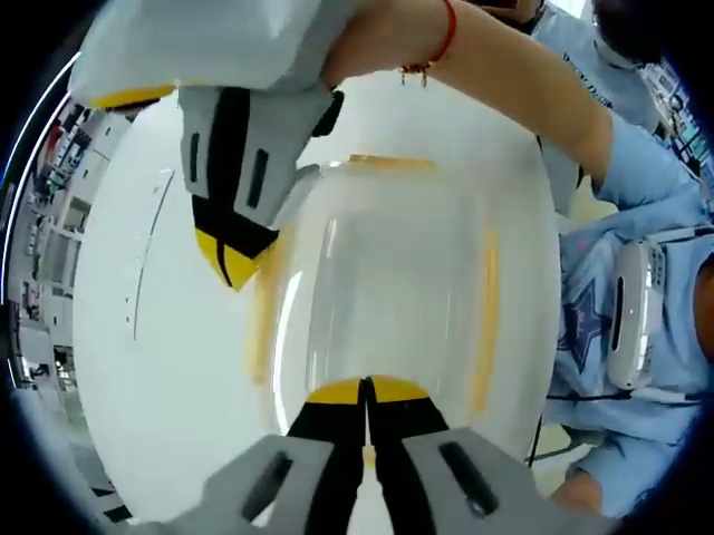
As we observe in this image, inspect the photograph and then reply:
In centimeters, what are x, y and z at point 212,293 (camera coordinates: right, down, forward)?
(-16.5, 3.1, 22.0)

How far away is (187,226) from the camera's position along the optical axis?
0.245 meters

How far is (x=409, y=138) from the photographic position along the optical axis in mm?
233

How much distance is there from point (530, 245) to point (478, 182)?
8.5cm

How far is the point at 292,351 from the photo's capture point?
0.198m

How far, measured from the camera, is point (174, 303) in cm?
22.4

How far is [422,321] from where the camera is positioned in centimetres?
19.2

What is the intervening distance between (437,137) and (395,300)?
0.614 feet

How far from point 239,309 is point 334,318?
10.1 cm

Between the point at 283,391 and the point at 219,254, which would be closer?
the point at 219,254

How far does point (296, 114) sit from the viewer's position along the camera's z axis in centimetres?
6.3

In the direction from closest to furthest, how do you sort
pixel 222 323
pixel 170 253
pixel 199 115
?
pixel 199 115, pixel 222 323, pixel 170 253

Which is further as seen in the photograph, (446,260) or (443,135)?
(443,135)

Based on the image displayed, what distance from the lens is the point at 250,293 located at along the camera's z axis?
21.5 cm

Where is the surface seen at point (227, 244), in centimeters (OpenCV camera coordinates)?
(-6.9, -1.1, 10.5)

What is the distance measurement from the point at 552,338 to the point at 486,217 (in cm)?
14.3

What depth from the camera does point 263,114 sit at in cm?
6.5

